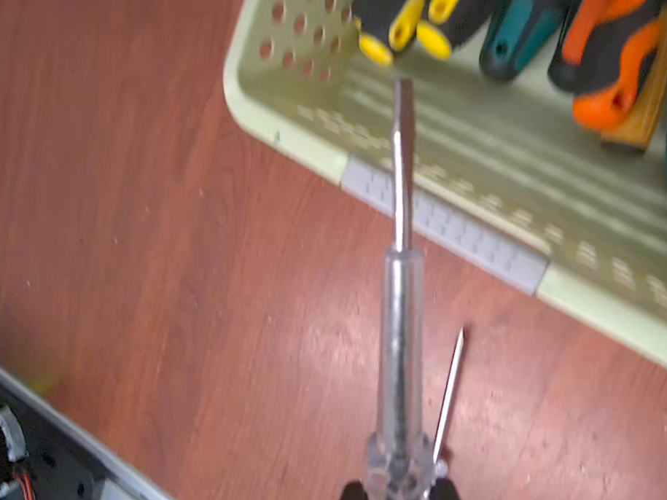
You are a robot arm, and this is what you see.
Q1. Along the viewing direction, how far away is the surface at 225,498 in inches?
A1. 13 in

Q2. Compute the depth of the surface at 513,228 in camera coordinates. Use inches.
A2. 6 in

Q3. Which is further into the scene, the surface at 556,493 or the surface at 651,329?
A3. The surface at 556,493

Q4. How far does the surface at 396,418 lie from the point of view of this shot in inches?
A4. 3 in

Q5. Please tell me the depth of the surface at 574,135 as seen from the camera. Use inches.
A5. 8 in

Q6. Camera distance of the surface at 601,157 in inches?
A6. 8 in

